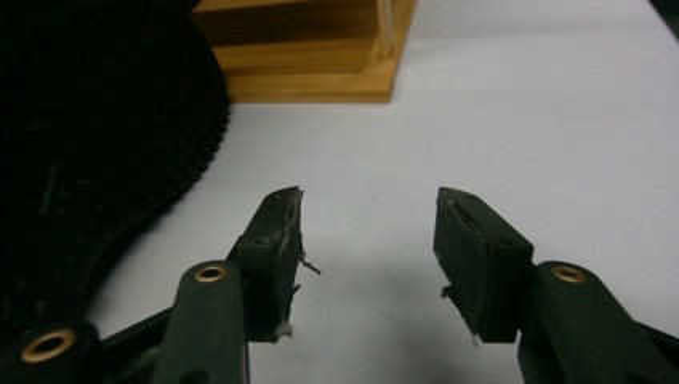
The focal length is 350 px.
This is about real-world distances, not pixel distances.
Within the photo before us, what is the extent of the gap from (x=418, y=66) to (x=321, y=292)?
17.3 cm

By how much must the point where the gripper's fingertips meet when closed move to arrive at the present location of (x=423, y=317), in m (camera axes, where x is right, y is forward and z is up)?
(0.022, 0.013, -0.039)

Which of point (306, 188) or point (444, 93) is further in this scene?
point (444, 93)

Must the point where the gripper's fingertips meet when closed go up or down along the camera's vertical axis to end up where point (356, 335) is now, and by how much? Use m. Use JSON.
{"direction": "down", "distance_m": 0.045}

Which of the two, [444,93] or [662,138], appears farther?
[444,93]

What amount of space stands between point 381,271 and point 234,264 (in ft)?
0.27

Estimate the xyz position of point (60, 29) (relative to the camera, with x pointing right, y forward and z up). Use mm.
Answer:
(-110, 136, 64)

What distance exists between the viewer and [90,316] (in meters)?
0.15

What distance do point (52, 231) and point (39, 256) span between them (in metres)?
0.01

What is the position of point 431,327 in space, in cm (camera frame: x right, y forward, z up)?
(3.3, 12.2, -4.8)

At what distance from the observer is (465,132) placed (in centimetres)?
18.7

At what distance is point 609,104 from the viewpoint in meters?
0.18

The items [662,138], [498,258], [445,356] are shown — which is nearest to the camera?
[498,258]

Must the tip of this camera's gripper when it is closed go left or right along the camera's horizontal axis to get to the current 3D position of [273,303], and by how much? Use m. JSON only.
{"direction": "left", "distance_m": 0.023}

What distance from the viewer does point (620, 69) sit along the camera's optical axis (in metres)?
0.20

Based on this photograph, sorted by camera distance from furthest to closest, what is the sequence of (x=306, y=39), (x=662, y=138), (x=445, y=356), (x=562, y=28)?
(x=306, y=39), (x=562, y=28), (x=662, y=138), (x=445, y=356)

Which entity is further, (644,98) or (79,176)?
(644,98)

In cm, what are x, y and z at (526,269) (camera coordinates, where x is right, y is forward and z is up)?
(3.7, 6.9, -1.5)

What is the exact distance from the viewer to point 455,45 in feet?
0.82

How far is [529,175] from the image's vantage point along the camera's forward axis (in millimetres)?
160

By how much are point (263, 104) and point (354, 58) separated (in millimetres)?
74

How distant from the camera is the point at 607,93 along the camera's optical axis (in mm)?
188

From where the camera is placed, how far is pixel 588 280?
0.209ft

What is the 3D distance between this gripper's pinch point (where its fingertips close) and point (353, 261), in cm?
4.0

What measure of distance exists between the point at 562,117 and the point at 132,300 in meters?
0.23

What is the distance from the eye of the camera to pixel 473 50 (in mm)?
241

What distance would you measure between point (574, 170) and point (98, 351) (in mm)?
181
